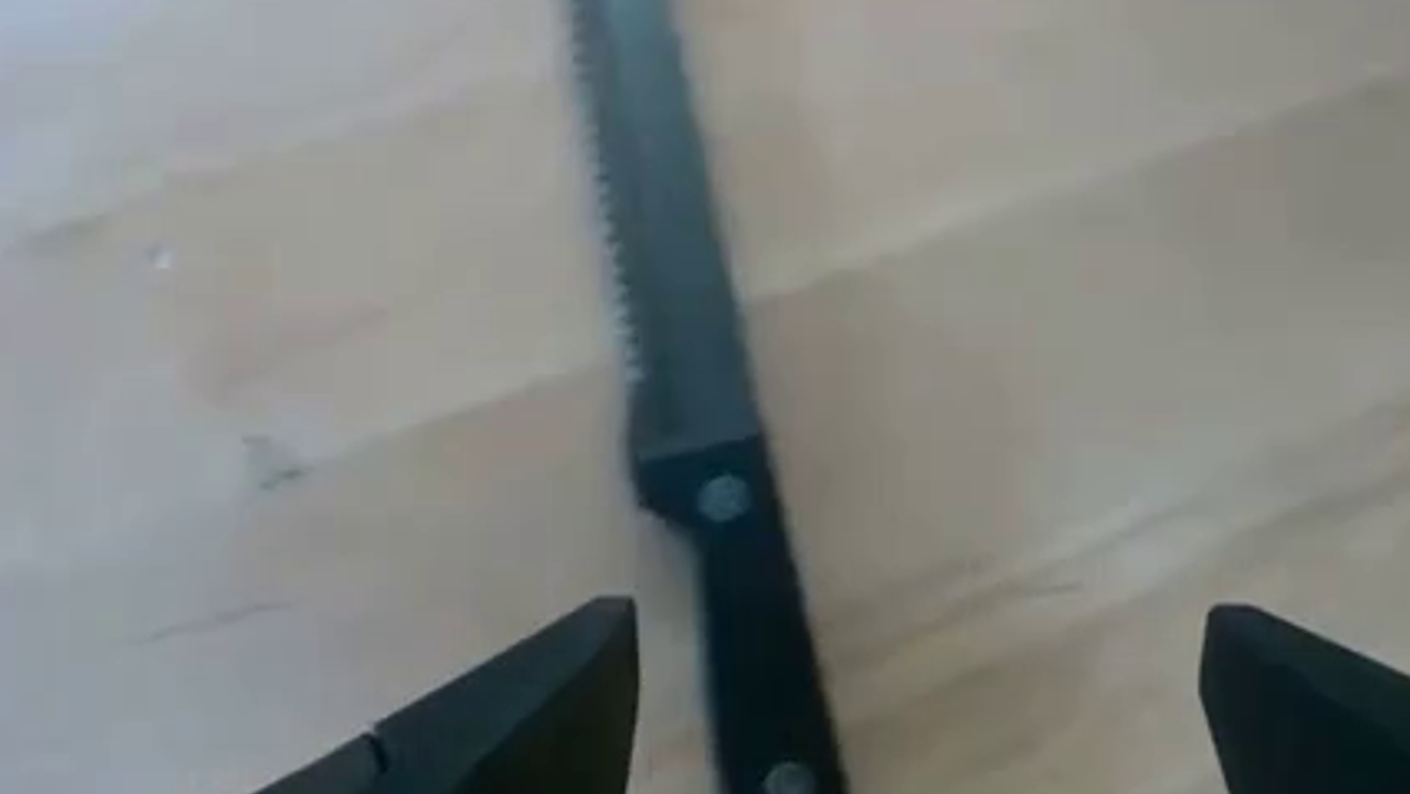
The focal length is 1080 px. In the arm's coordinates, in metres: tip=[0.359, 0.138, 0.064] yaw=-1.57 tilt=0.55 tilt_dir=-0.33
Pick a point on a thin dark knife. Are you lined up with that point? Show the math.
Thin dark knife: pixel (743, 617)
Going straight down, the gripper lands at: (829, 662)
Offset right in the picture ≈ -0.013 m
Offset up in the picture ≈ 0.006 m
Picture right, in the arm's axes = (cos(yaw), sin(yaw)) = (cos(-1.57), sin(-1.57)) = (0.001, -1.000)
Picture up, in the arm's axes = (-sin(yaw), cos(yaw)) = (1.000, 0.001)
Move = offset right × picture right + offset up × picture up = -0.013 × (0.001, -1.000) + 0.006 × (1.000, 0.001) = (0.006, 0.013) m
Target = tip + move = (0.359, 0.138) + (0.006, 0.013) = (0.365, 0.151) m
Distance to move = √(0.006² + 0.013²) = 0.014 m
Lined up (within 0.02 m)? 0.014 < 0.02, so yes
